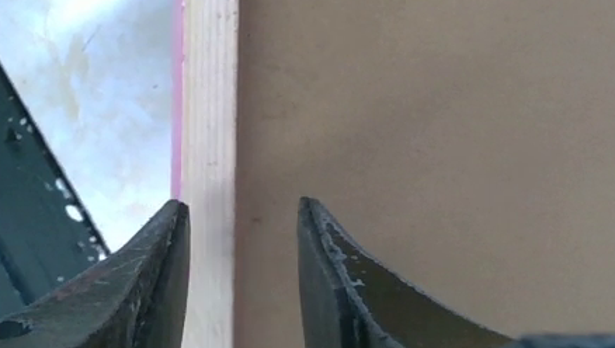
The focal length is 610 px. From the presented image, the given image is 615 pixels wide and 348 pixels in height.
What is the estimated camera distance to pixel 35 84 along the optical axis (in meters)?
0.353

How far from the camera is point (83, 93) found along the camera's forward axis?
349mm

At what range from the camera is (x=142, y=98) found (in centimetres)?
34.4

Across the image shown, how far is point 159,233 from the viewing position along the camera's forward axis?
0.378 feet

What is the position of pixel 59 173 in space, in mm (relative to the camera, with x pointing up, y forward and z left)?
(0, 358, 150)

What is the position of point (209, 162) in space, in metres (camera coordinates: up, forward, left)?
(0.003, 0.166, 0.027)

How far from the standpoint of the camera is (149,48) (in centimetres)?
33.9

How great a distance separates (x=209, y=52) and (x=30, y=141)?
24.2 centimetres

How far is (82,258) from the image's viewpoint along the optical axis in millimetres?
362

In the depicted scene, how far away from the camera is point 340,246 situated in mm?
112

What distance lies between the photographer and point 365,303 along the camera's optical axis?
8.6 cm

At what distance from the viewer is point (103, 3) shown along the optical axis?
0.340 m

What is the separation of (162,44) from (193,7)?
0.187m

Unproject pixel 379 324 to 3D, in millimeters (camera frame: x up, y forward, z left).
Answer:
(-18, 78, -9)

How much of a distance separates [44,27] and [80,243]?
132mm

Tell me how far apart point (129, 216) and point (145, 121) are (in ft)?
0.189
